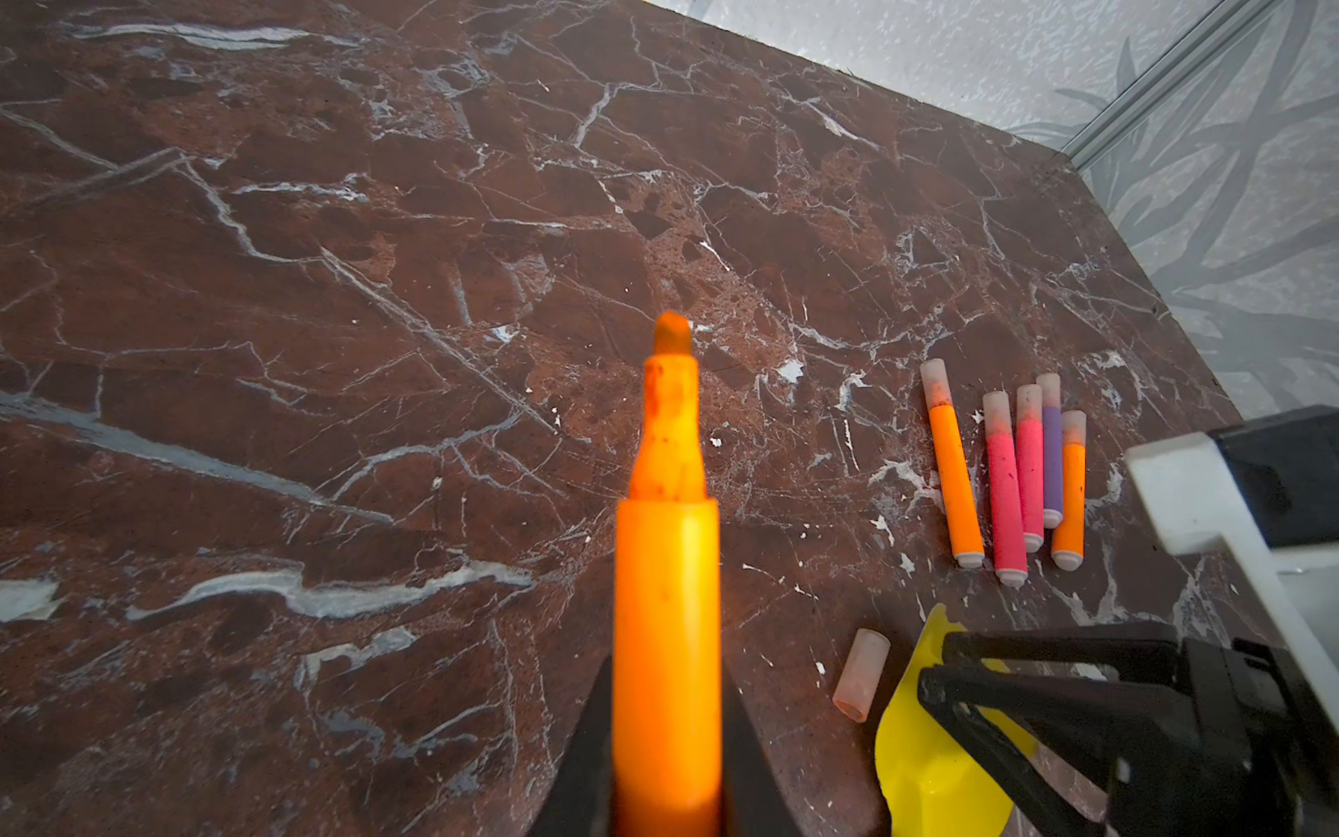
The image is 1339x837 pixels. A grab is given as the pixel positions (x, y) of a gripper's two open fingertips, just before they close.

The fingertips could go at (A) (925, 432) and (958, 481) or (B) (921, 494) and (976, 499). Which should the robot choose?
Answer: B

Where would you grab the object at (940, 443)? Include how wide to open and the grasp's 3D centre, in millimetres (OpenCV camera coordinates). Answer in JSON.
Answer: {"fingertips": [[908, 446], [973, 466]], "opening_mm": 53, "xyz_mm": [180, 25, 309]}

